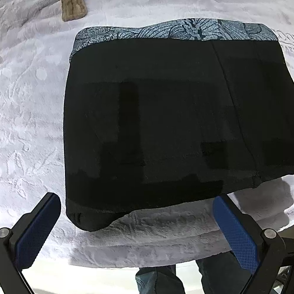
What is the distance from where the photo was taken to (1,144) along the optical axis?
0.200m

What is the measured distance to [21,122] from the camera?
0.206m

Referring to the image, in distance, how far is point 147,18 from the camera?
239mm

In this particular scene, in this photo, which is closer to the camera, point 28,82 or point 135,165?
point 135,165

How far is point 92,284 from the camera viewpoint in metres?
0.701

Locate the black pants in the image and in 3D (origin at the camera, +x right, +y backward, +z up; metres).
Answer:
(172, 123), at (0.023, -0.162, 0.021)

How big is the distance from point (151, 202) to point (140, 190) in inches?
0.55

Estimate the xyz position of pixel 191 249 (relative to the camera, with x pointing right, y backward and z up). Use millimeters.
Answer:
(54, -187, -121)

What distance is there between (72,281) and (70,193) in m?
0.900

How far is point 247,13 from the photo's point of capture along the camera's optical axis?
0.243m

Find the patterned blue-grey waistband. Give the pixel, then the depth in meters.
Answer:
(172, 29), 0.174 meters

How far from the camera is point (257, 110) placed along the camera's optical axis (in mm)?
160

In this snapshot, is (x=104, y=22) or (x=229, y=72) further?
(x=104, y=22)

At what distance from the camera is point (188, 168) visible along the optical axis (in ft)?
0.504

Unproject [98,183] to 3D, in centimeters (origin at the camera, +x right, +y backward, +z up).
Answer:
(-4.3, -15.5, -3.3)

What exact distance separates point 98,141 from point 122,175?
3.8cm

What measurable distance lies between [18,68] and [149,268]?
1.753 ft

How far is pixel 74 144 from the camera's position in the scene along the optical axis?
6.40 inches
